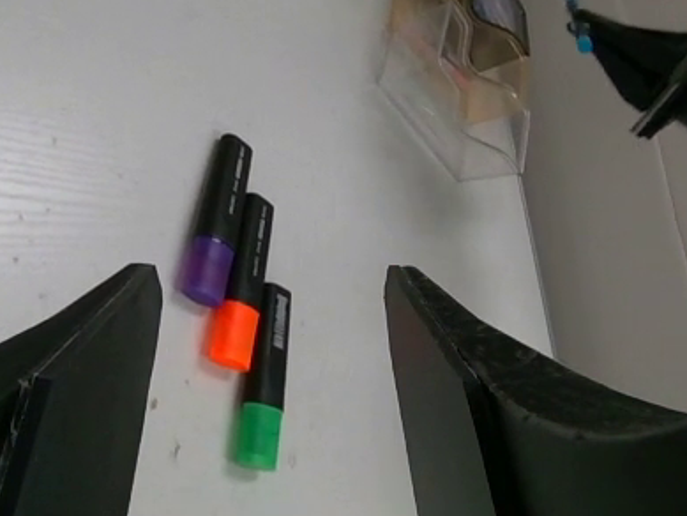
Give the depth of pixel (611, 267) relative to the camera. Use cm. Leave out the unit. 83.5
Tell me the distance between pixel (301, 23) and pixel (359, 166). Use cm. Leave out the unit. 11.8
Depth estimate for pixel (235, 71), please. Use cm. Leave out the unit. 43.6
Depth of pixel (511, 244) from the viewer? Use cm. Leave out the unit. 76.3
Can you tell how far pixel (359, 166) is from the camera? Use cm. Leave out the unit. 53.8
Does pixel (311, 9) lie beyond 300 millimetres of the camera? yes
